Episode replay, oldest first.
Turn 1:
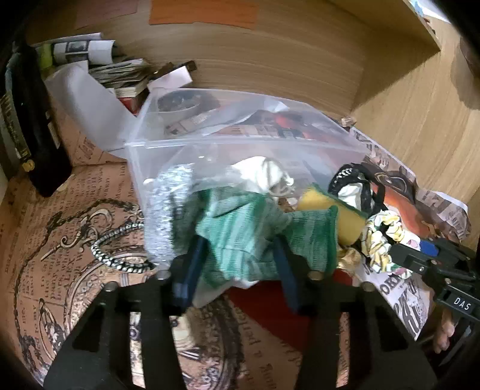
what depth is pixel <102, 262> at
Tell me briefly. Depth: 11.3 centimetres.
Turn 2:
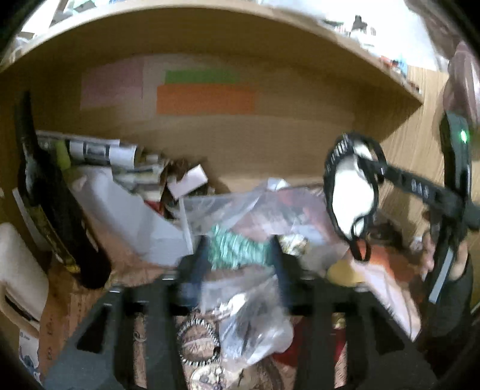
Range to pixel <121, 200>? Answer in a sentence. That's 23.9 centimetres.
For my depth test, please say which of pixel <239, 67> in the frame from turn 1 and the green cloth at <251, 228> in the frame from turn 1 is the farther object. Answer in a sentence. That would be pixel <239, 67> in the frame from turn 1.
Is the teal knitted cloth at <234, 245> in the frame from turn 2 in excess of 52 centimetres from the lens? No
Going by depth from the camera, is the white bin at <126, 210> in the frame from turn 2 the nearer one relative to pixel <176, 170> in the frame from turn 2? Yes
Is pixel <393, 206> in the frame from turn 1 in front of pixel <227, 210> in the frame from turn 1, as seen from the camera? No
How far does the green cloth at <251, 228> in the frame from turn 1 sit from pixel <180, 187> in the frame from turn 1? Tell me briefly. Around 4.4 centimetres.
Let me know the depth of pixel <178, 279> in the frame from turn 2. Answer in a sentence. The depth is 7.6 centimetres.
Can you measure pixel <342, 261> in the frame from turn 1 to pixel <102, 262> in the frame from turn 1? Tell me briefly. About 19.6 centimetres apart.
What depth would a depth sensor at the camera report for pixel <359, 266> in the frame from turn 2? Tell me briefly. Somewhere near 27.4 centimetres.
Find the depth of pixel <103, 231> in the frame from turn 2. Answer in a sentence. It's about 19.7 centimetres away.
